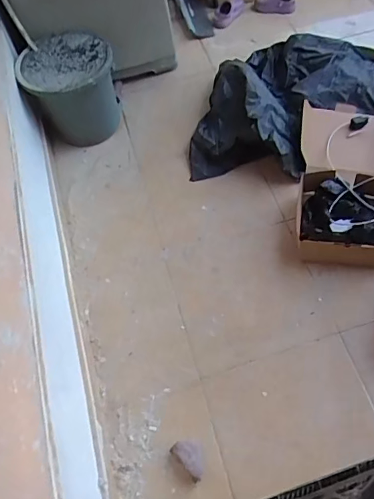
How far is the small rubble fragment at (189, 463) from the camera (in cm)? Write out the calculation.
Endpoints: (172, 445), (200, 480)
Real span ≈ 10.7 cm
Span in pixels = √((200 - 172)² + (480 - 445)²) = 45 px
Focal length ≈ 470 px
Distance = focal length · real span / span in pixels = 470 · 10.7 / 45 = 111.8 cm
